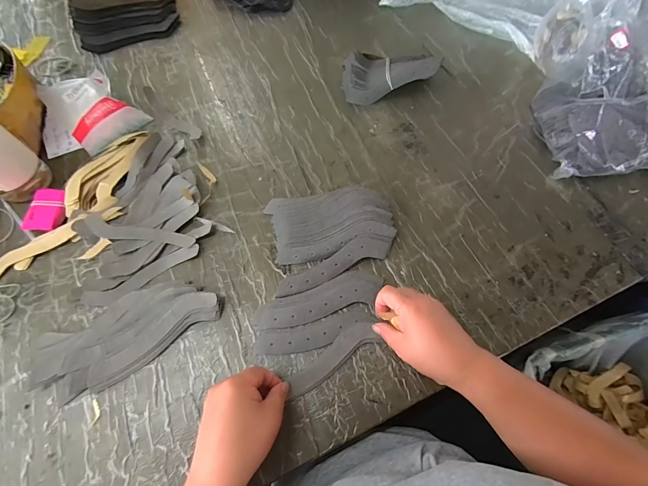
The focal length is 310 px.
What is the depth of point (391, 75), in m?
0.551
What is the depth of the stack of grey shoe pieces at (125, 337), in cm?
38.8
